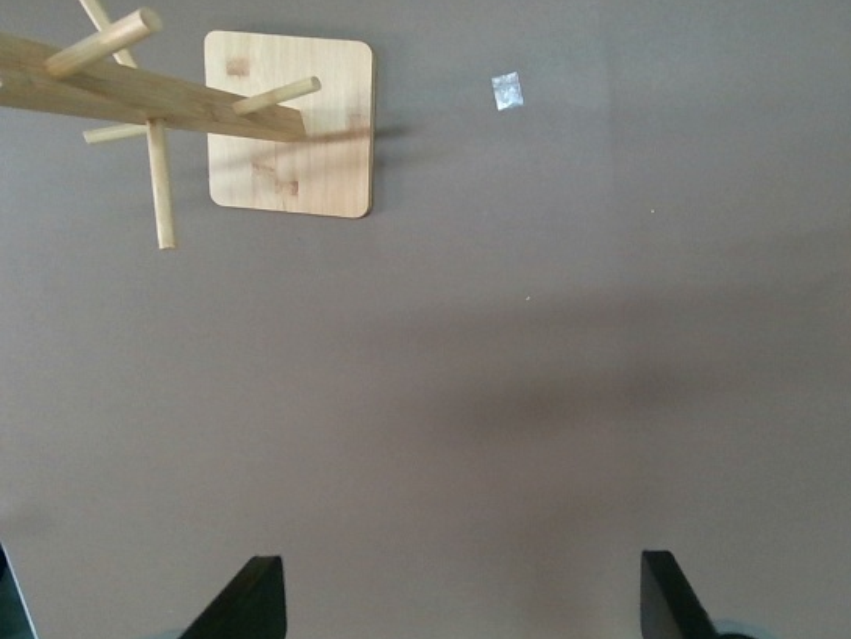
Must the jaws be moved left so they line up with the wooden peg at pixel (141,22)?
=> yes
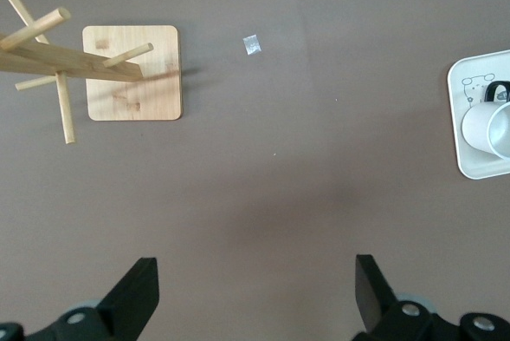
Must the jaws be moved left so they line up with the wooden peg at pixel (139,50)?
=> yes
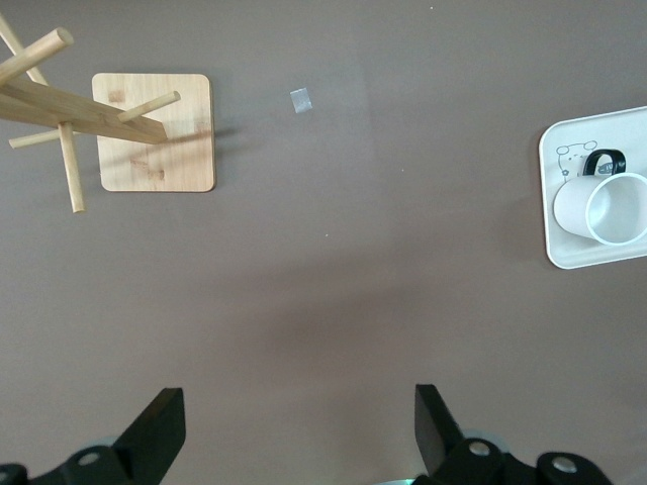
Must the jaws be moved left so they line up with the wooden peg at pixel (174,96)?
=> yes
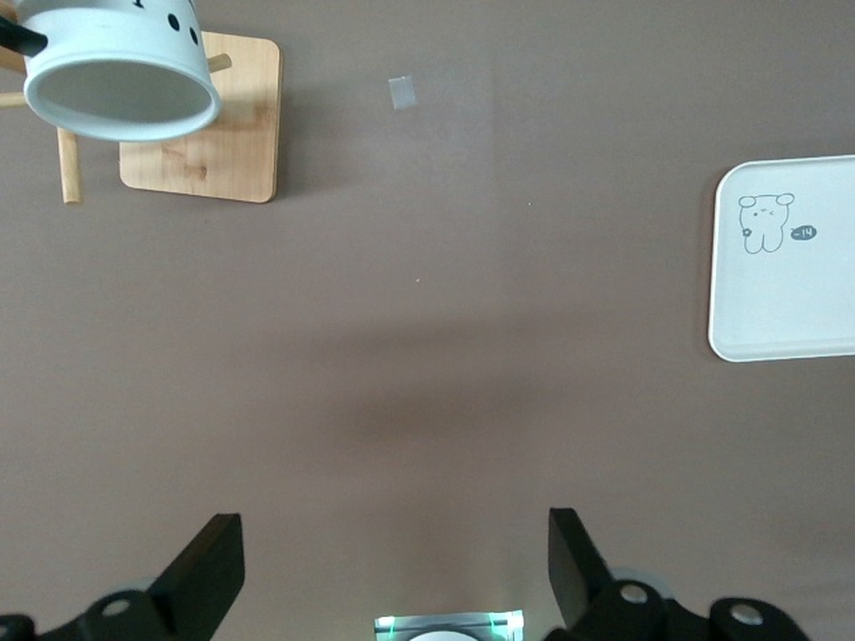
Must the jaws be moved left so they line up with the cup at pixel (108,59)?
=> yes
